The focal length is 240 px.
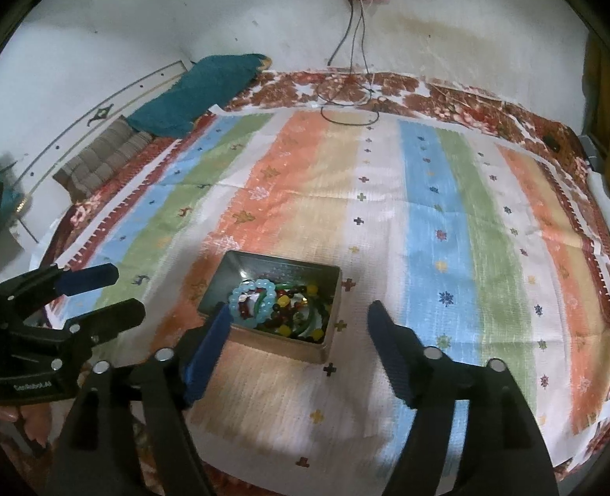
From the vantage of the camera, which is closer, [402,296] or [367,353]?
[367,353]

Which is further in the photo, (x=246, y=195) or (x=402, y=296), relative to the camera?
(x=246, y=195)

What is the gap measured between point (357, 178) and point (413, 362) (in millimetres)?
408

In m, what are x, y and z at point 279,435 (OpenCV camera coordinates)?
(-0.025, 0.189, 0.187)

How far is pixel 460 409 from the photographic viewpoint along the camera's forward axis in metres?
0.18

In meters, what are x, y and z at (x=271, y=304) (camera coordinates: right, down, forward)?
(-0.038, 0.065, 0.271)

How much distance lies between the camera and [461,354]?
0.22 m

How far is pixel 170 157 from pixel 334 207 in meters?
0.52

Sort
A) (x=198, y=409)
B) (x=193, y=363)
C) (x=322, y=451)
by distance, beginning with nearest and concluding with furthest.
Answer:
(x=193, y=363) < (x=322, y=451) < (x=198, y=409)

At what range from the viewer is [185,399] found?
5.8 cm

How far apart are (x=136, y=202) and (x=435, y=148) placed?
2.438ft

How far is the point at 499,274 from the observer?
0.28m

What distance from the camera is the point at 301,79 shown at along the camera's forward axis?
2.660 feet

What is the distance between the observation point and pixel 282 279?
29.3cm

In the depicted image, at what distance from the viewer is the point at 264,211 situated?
40.0 centimetres

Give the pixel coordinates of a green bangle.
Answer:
(309,322)

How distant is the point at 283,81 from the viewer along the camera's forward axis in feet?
2.67

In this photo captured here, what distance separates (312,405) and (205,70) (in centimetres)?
114.7
